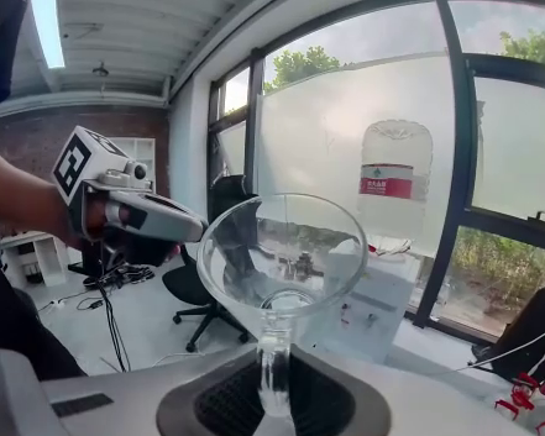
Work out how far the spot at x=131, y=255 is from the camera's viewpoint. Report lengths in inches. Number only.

8.0

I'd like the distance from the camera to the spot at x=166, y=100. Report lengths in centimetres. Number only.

277.8

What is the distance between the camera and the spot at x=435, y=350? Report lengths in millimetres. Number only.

589

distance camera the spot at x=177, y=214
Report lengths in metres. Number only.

0.174

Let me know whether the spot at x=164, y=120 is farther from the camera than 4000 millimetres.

nope

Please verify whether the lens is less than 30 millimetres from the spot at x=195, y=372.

nope

